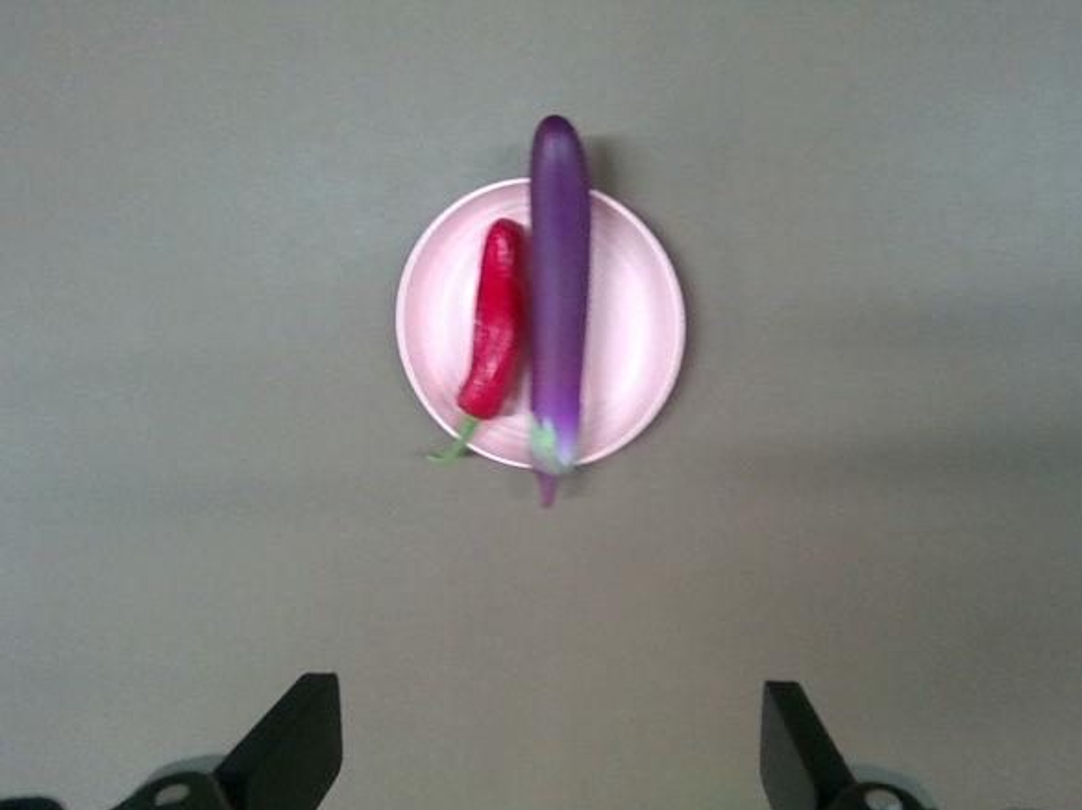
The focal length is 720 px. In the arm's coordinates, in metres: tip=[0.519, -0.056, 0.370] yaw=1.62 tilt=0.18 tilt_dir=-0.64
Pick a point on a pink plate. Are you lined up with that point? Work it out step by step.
Pink plate: pixel (635, 300)
Spot straight below the gripper: (640, 428)
Offset right in the picture ≈ -0.003 m
Offset up in the picture ≈ 0.087 m
Picture right, in the arm's axes = (cos(yaw), sin(yaw)) = (cos(1.62), sin(1.62)) = (-0.049, 0.999)
Picture up, in the arm's axes = (-sin(yaw), cos(yaw)) = (-0.999, -0.049)
Move = offset right × picture right + offset up × picture up = -0.003 × (-0.049, 0.999) + 0.087 × (-0.999, -0.049) = (-0.087, -0.007) m
Goal = tip + move = (0.519, -0.056) + (-0.087, -0.007) = (0.432, -0.063) m
Distance to move = √((-0.087)² + (-0.007)²) = 0.087 m
Lined up (within 0.02 m)? 0.087 ≥ 0.02, so no
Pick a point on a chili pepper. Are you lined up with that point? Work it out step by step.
Chili pepper: pixel (500, 313)
Spot straight below the gripper: (640, 428)
Offset right in the picture ≈ -0.090 m
Offset up in the picture ≈ 0.082 m
Picture right, in the arm's axes = (cos(yaw), sin(yaw)) = (cos(1.62), sin(1.62)) = (-0.049, 0.999)
Picture up, in the arm's axes = (-sin(yaw), cos(yaw)) = (-0.999, -0.049)
Move = offset right × picture right + offset up × picture up = -0.090 × (-0.049, 0.999) + 0.082 × (-0.999, -0.049) = (-0.078, -0.094) m
Goal = tip + move = (0.519, -0.056) + (-0.078, -0.094) = (0.441, -0.150) m
Distance to move = √((-0.078)² + (-0.094)²) = 0.122 m
Lined up (within 0.02 m)? 0.122 ≥ 0.02, so no
